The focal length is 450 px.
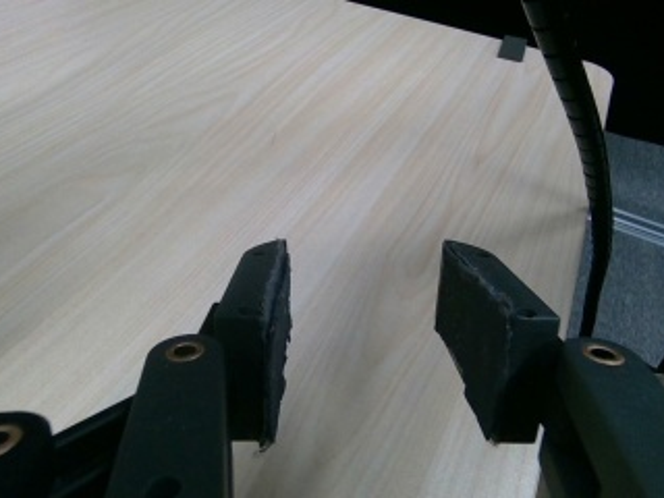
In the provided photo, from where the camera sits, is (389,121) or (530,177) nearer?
(530,177)

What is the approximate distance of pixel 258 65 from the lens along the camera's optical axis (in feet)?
1.12

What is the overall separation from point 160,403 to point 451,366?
0.14 m

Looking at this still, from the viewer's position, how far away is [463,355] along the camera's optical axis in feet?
0.30

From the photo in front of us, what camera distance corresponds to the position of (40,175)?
0.798 feet

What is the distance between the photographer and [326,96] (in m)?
0.32

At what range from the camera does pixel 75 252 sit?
0.684 feet

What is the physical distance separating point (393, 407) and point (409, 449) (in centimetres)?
1.6

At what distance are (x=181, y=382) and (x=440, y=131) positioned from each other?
0.886ft

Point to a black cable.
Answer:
(579,135)

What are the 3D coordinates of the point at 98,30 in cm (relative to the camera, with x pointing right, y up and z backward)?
(-19.4, 18.2, -36.9)

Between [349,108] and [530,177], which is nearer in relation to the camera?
[530,177]

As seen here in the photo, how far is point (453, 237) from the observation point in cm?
23.1

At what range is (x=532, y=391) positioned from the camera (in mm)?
77

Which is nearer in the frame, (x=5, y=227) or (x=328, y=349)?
(x=328, y=349)

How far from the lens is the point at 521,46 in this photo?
0.39m

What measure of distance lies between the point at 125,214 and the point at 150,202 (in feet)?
0.05

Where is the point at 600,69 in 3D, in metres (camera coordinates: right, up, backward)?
(0.226, 0.151, -0.379)
